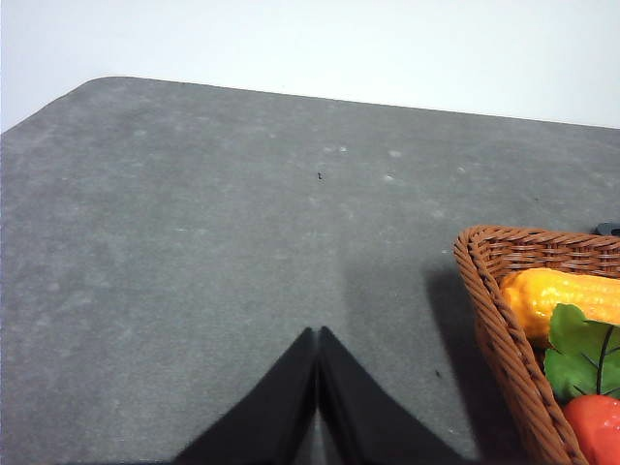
camera to the spot at pixel 296,299 longer than camera to the spot at pixel 97,201? Reply YES or NO.
NO
what is distance of the spot at pixel 604,442 to the camera
(Unit: m)
0.189
Is the bench at 195,242 at less than 0.61 m from the camera? Reply YES or NO.
YES
Estimate the distance that separates the bench at 195,242 and the spot at pixel 296,299. (Unit: m)
0.104
What's the depth of the spot at pixel 420,191 in this frame? (Unit: m)
0.483
